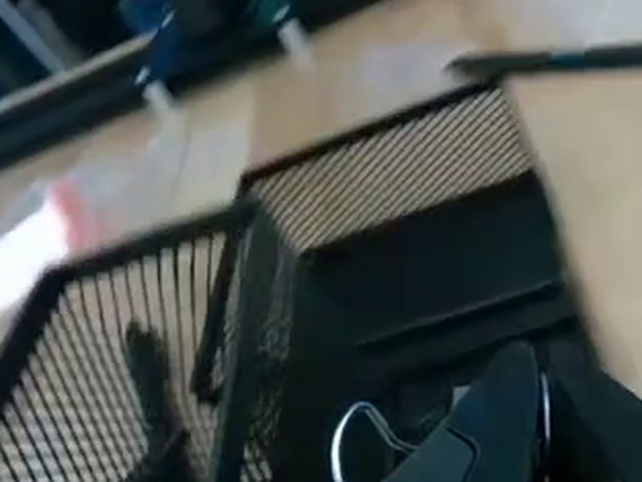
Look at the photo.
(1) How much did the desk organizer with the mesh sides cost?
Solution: The photo can't tell us what it cost.
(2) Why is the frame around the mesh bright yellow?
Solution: It isn't yellow; the frame is black.
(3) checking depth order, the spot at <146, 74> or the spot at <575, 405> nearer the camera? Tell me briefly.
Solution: Looks like the spot at <575, 405>.
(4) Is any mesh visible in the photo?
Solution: Yes, there are mesh panels in view.
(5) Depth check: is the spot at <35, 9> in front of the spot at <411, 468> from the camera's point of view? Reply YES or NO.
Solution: NO.
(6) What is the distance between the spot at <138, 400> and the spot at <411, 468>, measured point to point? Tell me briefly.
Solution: Approximately 22.9 centimetres.
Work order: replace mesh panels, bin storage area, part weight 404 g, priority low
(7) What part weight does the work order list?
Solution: The work order lists a part weight of 404 g.
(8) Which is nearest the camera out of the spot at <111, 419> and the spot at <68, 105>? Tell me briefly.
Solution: Closer: the spot at <111, 419>
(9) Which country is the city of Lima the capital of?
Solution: Lima is the capital of Peru.
